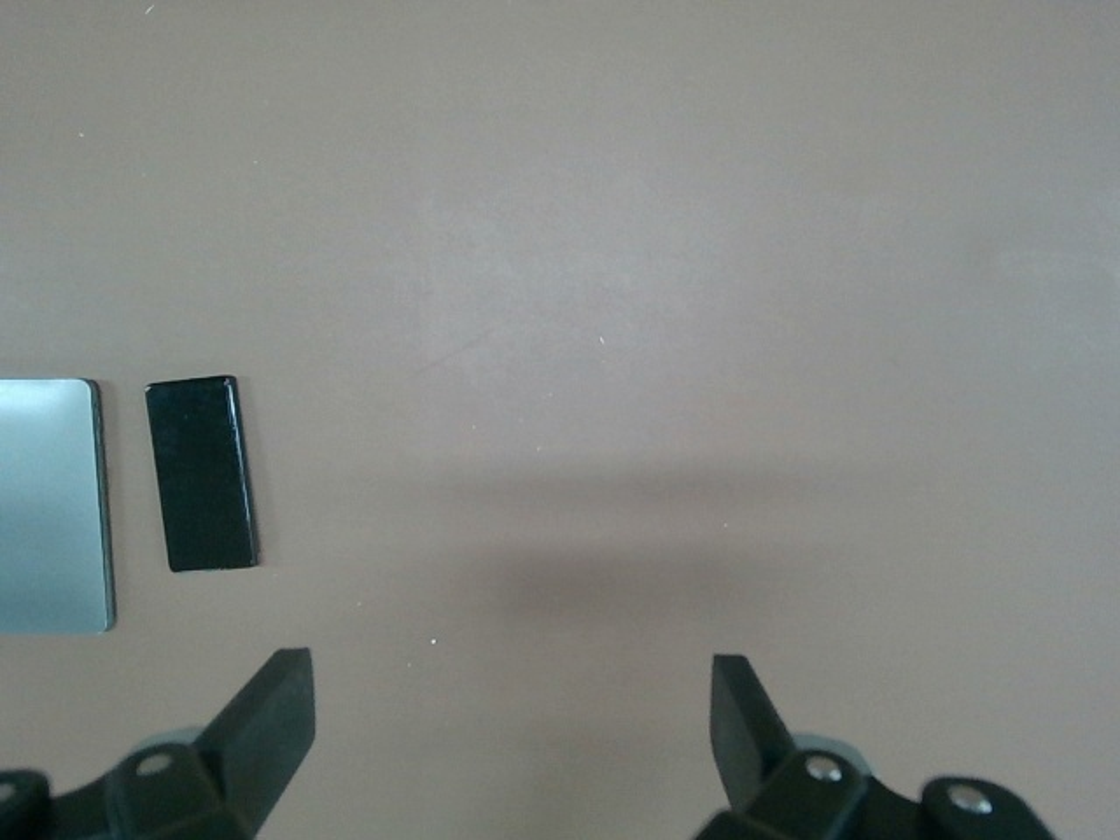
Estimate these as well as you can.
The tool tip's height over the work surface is 38.4cm.
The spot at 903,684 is 0.0cm above the work surface.
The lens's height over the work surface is 54.1cm.
